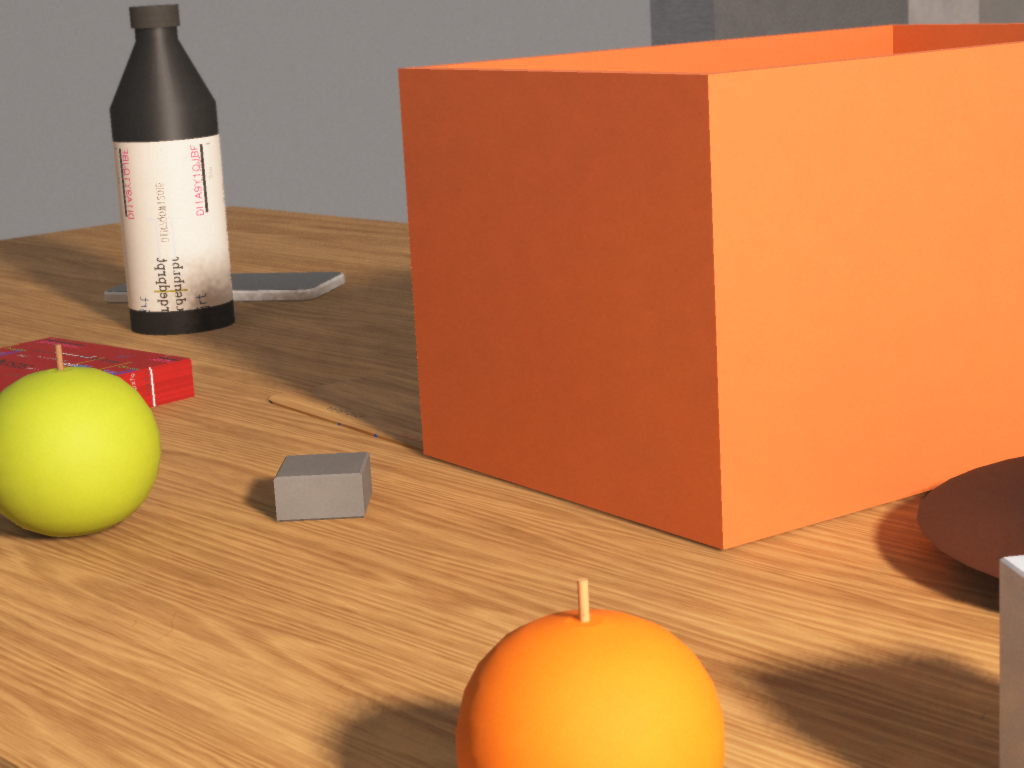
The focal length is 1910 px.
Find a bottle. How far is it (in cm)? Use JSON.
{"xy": [170, 185], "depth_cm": 116.3}
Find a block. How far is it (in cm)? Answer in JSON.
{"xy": [323, 486], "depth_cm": 75.8}
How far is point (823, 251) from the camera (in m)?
0.698
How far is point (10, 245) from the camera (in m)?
1.646
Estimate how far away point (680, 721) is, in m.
0.434
